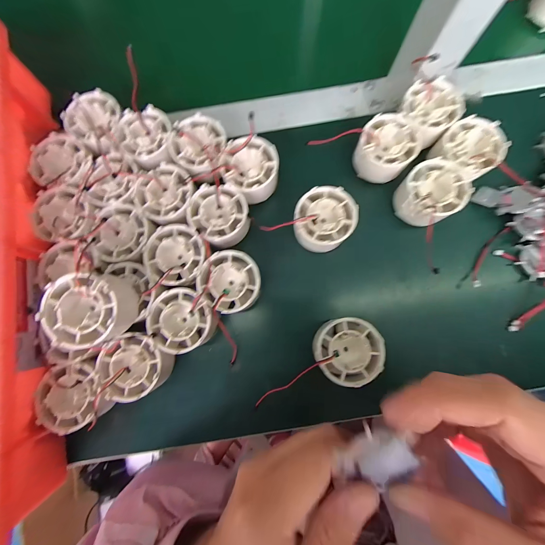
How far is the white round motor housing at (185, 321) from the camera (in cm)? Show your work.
Edges: (145, 323), (216, 324)
Actual size ≈ 6.3 cm
Apparent size = √((216 - 145)² + (324 - 323)²) = 71 px
Focal length ≈ 260 px
Depth = focal length · actual size / apparent size = 260 · 6.3 / 71 = 23.1 cm
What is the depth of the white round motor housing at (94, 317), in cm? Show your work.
Edges: (37, 313), (138, 312)
Actual size ≈ 7.7 cm
Apparent size = √((138 - 37)² + (313 - 312)²) = 101 px
Depth = focal length · actual size / apparent size = 260 · 7.7 / 101 = 19.8 cm
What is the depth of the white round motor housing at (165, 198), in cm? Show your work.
Edges: (165, 163), (165, 225)
Actual size ≈ 5.7 cm
Apparent size = 225 - 163 = 62 px
Depth = focal length · actual size / apparent size = 260 · 5.7 / 62 = 23.9 cm
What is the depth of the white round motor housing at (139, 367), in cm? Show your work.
Edges: (95, 366), (173, 366)
Actual size ≈ 6.7 cm
Apparent size = 173 - 95 = 78 px
Depth = focal length · actual size / apparent size = 260 · 6.7 / 78 = 22.3 cm
